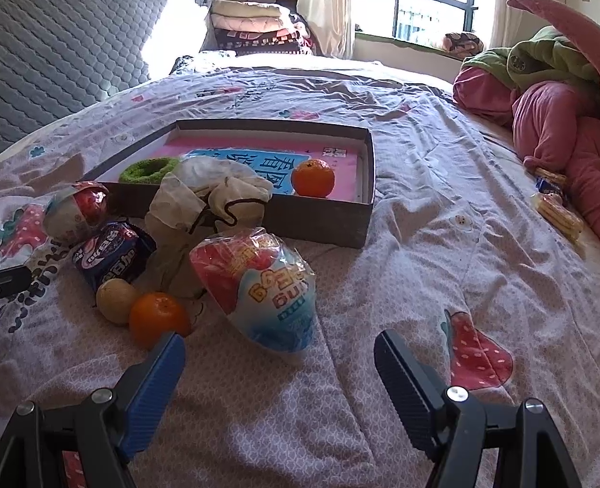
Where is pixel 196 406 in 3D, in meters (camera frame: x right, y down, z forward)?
(-0.051, 0.081, 0.125)

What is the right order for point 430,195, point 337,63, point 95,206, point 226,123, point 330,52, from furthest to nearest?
point 330,52, point 337,63, point 226,123, point 430,195, point 95,206

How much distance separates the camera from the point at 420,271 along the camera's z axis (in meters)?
0.21

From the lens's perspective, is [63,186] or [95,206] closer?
[95,206]

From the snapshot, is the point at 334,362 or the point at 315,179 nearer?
the point at 334,362

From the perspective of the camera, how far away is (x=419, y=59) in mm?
2248

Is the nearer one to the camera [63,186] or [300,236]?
[300,236]

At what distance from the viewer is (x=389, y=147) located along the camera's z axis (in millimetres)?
418

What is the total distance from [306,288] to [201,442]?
0.311ft

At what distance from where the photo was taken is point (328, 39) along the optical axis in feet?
6.94

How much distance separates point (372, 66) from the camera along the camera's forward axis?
1.38 meters

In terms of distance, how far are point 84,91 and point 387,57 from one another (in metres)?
2.54

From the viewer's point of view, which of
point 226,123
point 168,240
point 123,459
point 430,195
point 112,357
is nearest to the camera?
point 123,459

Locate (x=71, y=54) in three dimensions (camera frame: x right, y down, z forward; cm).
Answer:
(-72.2, -63.4, 58.9)

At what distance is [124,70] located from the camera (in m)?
0.86

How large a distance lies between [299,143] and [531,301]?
34.1 centimetres

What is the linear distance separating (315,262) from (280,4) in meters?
2.84

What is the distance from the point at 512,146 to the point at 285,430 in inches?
30.39

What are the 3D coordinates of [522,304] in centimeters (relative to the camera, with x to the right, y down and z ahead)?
(18.2, 4.7, 18.6)

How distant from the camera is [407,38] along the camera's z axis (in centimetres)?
267.5

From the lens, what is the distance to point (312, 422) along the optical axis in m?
0.12

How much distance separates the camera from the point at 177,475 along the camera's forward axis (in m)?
0.10

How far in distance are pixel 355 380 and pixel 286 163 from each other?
26.2 centimetres
